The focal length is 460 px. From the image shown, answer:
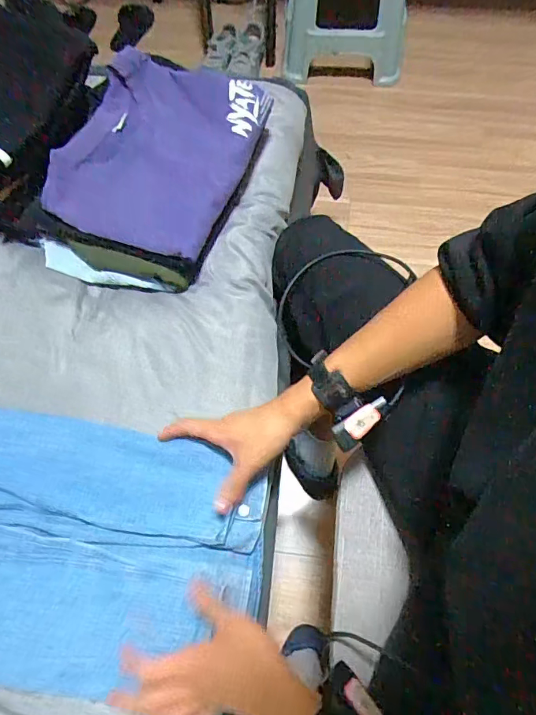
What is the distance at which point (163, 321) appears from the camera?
639 millimetres

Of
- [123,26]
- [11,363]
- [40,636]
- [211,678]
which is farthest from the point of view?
[123,26]

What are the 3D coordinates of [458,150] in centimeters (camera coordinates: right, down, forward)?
(67.2, -72.9, 160.8)

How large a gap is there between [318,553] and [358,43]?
1.722m

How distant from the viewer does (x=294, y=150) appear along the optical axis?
78.8 cm

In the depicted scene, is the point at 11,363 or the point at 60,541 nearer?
the point at 60,541

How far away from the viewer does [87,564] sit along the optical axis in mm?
495

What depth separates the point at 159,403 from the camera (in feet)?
1.978

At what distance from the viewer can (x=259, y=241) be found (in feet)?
2.232

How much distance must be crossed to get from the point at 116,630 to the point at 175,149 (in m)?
0.620

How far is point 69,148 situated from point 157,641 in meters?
0.644

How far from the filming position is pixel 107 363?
2.043 ft

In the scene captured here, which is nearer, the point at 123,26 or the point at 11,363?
the point at 11,363

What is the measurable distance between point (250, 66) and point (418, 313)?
68.40 inches

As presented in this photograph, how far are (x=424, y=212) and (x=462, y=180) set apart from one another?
0.221 metres

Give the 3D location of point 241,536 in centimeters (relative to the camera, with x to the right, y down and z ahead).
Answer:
(-3.1, 20.5, 52.3)

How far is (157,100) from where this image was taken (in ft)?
2.244

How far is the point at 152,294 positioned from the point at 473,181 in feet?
4.435

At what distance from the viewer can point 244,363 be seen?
61.8cm

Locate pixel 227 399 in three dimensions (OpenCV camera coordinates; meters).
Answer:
(-0.053, 0.055, 0.602)

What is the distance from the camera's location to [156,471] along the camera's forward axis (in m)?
0.542

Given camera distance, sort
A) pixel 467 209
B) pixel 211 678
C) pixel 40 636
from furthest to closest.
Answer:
1. pixel 467 209
2. pixel 40 636
3. pixel 211 678
